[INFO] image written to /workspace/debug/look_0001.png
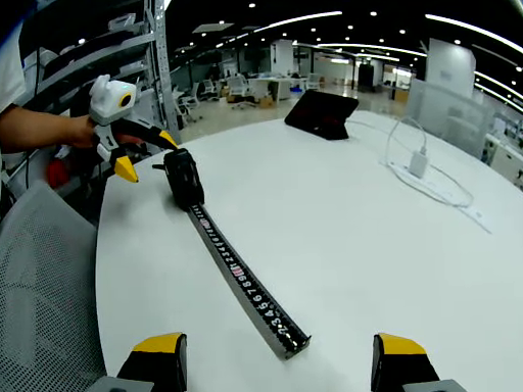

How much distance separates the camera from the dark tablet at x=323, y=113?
About 596 millimeters
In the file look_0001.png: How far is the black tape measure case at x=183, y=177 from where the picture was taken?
About 312 millimeters
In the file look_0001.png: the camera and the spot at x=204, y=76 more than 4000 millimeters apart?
Yes
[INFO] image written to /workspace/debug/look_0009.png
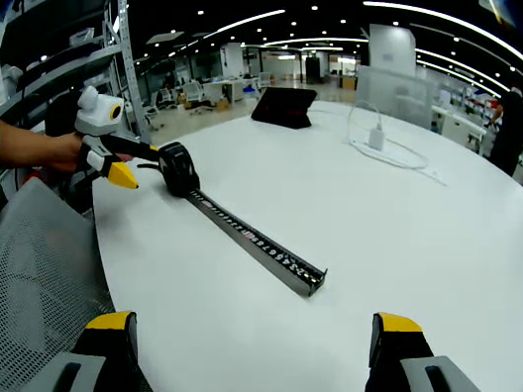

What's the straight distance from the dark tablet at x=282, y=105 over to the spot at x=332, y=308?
About 639 millimeters
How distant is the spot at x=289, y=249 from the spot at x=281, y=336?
About 96 millimeters
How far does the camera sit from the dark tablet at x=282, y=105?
About 655 millimeters
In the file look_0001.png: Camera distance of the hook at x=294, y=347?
About 136 millimeters
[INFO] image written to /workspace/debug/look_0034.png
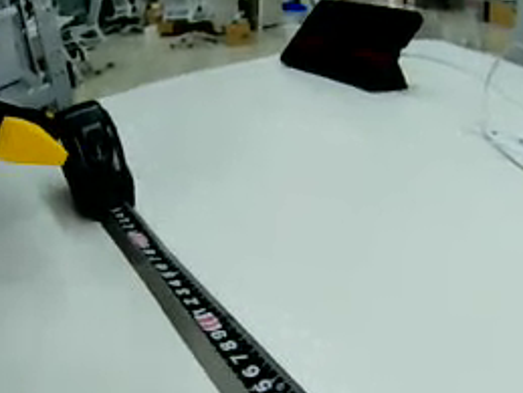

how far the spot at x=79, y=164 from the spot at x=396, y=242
About 239 millimeters
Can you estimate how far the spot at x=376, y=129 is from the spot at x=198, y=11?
About 4657 millimeters
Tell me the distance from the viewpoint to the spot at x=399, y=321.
About 213 millimeters
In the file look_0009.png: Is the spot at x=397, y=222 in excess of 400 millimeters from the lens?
No
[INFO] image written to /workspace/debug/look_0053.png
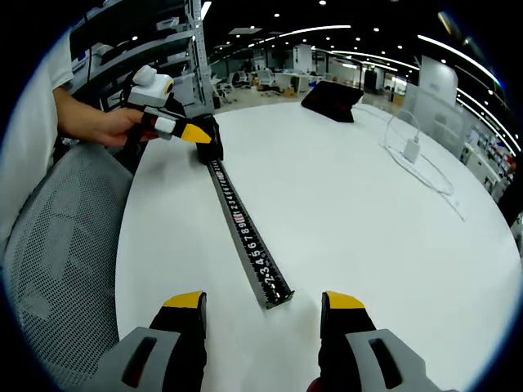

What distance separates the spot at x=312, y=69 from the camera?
About 4084 millimeters
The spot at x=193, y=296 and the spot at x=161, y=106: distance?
About 313 millimeters
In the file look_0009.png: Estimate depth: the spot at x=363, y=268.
About 191 millimeters
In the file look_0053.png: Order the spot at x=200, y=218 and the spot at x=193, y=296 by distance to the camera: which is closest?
The spot at x=193, y=296
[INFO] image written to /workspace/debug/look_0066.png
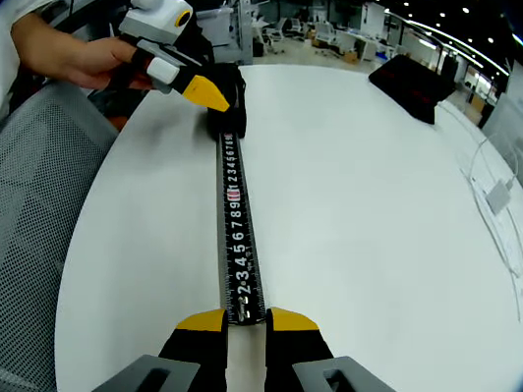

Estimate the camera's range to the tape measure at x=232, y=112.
About 228 millimeters
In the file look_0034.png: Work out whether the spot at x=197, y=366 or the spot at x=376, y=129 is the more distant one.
The spot at x=376, y=129
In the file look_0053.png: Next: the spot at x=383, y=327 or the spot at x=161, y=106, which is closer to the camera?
The spot at x=383, y=327
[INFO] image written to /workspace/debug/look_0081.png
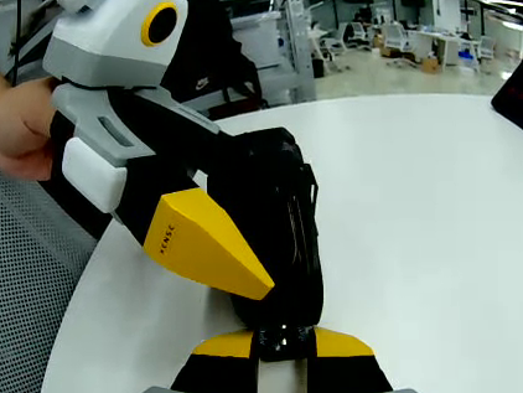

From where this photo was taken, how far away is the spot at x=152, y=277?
About 185 millimeters
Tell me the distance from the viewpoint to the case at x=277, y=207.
About 116 millimeters
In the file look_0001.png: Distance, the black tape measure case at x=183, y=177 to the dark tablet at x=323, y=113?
About 468 millimeters
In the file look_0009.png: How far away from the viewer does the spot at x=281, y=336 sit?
About 143 millimeters
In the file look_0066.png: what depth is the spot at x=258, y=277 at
About 130 millimeters
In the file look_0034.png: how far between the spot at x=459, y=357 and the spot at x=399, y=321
About 39 millimeters
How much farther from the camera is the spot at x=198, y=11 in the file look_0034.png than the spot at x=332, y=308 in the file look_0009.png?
4363 millimeters
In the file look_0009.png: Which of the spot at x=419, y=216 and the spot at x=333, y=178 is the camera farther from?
The spot at x=333, y=178
